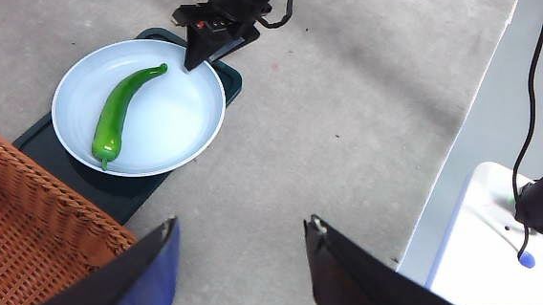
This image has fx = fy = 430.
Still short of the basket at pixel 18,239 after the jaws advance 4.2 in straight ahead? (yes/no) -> yes
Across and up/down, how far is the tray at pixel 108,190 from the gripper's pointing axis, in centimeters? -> left: 15.0 cm and down: 14.6 cm
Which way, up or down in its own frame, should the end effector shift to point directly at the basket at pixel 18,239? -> down
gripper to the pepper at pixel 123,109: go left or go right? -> left
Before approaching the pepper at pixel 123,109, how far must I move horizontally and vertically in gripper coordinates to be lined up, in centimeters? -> left: 14.4 cm and down: 7.2 cm
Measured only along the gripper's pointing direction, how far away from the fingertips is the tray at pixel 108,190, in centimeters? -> around 31.7 cm
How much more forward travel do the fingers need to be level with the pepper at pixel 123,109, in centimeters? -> around 38.5 cm
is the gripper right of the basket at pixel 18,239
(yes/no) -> yes
